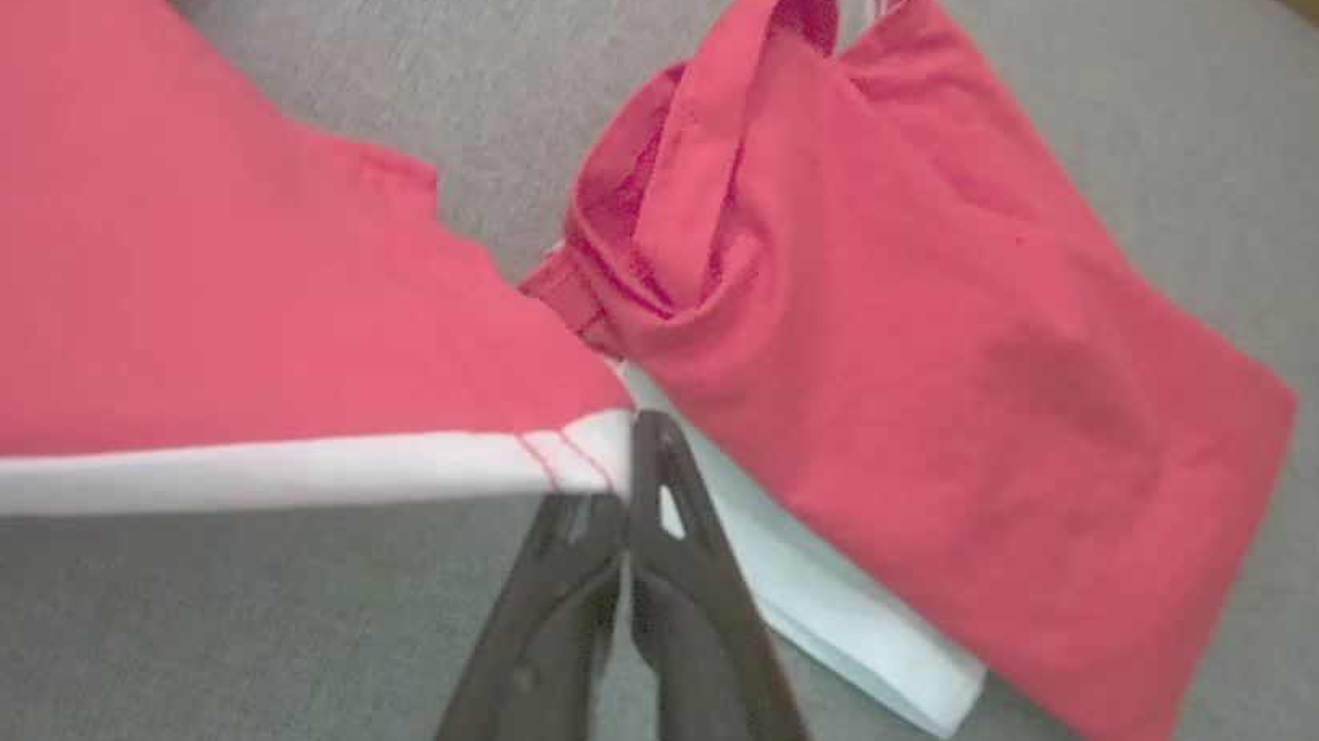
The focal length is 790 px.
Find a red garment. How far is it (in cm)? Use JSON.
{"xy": [835, 256], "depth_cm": 19.2}
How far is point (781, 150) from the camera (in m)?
0.192
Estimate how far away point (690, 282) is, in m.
0.182
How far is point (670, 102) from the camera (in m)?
0.211
